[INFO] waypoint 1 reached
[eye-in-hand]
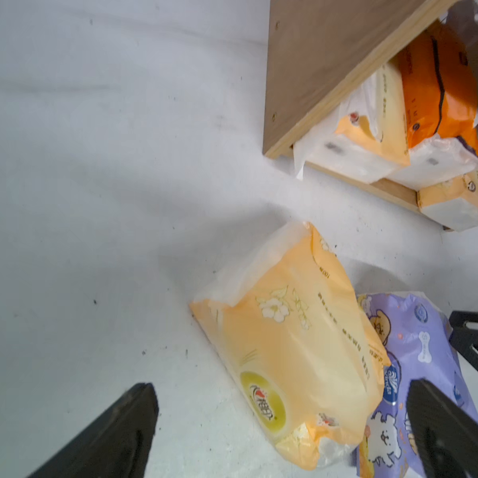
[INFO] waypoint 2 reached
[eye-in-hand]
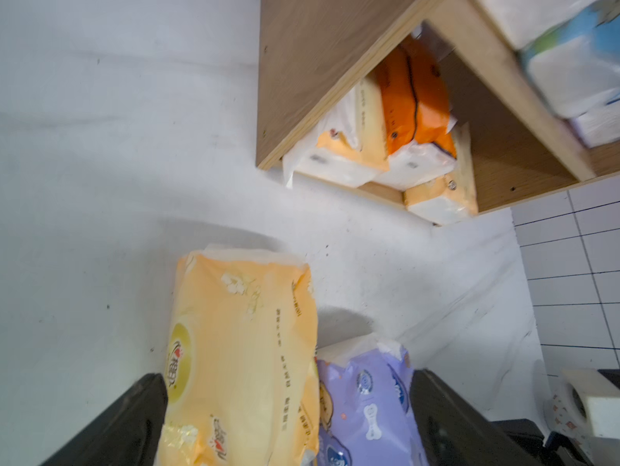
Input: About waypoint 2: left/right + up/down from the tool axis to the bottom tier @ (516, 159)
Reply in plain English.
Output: Translate 30 cm right and 2 cm up.
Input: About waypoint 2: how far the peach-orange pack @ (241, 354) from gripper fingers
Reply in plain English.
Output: 6 cm away.
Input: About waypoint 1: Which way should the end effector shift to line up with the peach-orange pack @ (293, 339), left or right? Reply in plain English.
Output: Confirmed: right.
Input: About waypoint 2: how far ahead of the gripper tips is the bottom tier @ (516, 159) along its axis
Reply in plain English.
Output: I'd say 27 cm.
